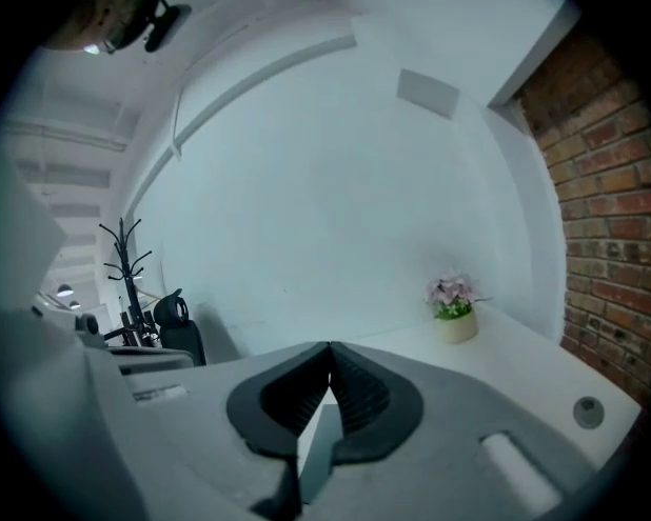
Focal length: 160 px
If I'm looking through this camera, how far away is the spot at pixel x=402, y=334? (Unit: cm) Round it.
51 cm

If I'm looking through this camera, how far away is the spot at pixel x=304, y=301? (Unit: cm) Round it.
63 cm

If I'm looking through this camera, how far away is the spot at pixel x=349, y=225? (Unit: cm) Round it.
56 cm

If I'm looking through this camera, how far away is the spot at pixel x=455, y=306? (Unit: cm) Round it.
34 cm

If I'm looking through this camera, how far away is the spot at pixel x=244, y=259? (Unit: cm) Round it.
69 cm

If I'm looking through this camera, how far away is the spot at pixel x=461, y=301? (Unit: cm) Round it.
34 cm

